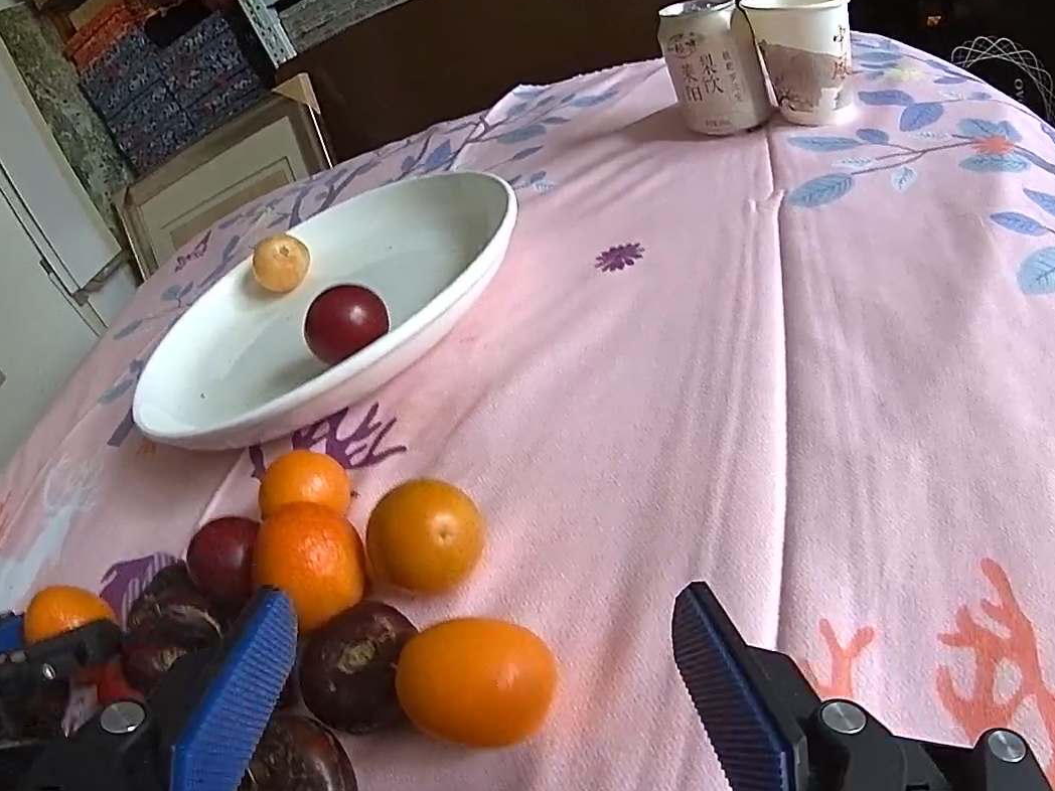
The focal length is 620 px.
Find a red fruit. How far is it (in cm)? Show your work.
Location: (344, 320)
Edges: (306, 342), (378, 297)
Span in the image = √((378 - 306)² + (342 - 297)²) = 85 px
Physical span ≈ 4.1 cm
Distance from the camera = focal length × physical span / span in the image = 620 × 4.1 / 85 = 29.9 cm
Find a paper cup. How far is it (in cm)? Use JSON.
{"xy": [803, 24], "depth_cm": 27.1}
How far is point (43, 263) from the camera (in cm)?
120.8
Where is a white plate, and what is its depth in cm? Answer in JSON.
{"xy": [233, 374], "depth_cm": 36.7}
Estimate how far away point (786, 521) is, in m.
0.16
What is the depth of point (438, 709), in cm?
14.2
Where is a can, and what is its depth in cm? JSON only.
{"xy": [709, 47], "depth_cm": 31.6}
